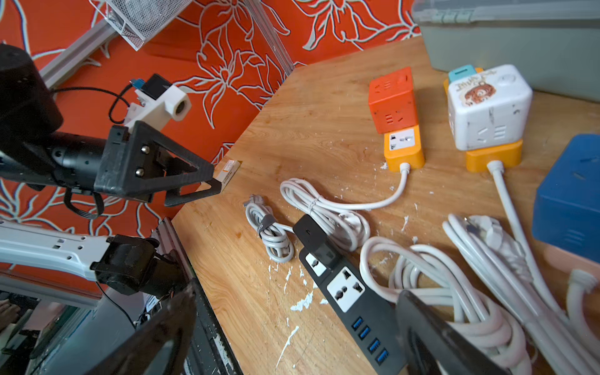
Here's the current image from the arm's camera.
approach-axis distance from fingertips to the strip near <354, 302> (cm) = 8.8
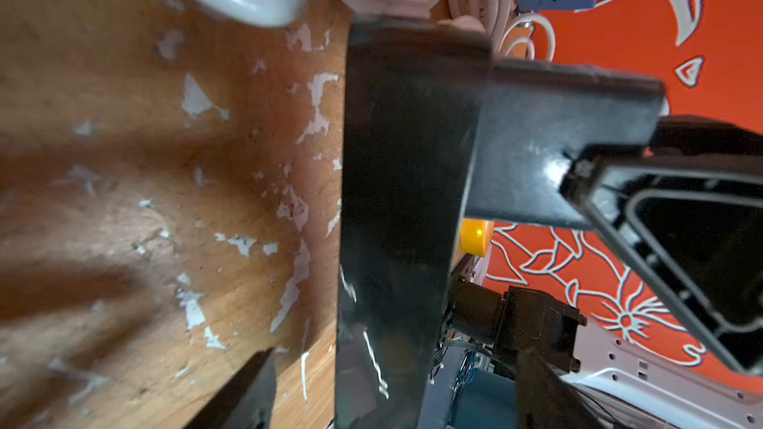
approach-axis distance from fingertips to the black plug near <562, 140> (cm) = 2.5
